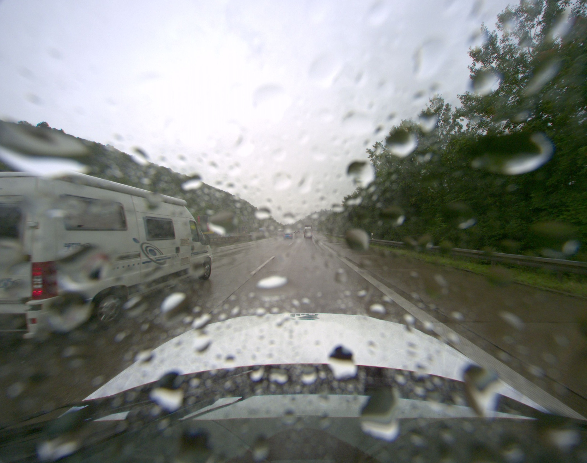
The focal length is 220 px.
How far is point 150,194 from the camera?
4.79 m

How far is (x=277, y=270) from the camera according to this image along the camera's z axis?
323 inches

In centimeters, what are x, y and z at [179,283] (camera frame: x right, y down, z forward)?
(-297, 133, 553)

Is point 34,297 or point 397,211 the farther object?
point 397,211

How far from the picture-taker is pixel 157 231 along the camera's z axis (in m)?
4.79

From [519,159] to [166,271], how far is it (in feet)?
52.6

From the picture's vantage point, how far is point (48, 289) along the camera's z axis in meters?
2.69

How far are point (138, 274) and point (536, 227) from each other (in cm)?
1378

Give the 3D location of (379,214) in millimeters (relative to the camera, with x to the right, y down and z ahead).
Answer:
(10451, -1931, 28005)

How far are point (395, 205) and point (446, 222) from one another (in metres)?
7.66

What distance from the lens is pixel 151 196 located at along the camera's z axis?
4.89 m

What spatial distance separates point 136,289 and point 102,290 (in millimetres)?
783

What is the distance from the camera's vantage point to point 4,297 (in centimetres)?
232

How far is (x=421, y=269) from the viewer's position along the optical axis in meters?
8.11

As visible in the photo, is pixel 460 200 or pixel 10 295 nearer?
pixel 10 295

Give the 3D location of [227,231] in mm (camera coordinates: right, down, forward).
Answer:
(-16156, 238, 50265)

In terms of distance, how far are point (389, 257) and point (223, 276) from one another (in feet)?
29.0

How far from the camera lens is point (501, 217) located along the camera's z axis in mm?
11422

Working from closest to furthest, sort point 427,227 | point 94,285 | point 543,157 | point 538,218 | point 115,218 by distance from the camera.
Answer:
point 94,285
point 115,218
point 538,218
point 543,157
point 427,227

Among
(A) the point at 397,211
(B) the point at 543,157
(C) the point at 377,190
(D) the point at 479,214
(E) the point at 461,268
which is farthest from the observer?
(C) the point at 377,190

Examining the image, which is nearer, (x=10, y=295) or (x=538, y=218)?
(x=10, y=295)

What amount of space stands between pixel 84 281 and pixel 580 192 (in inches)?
573

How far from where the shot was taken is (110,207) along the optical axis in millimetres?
3772
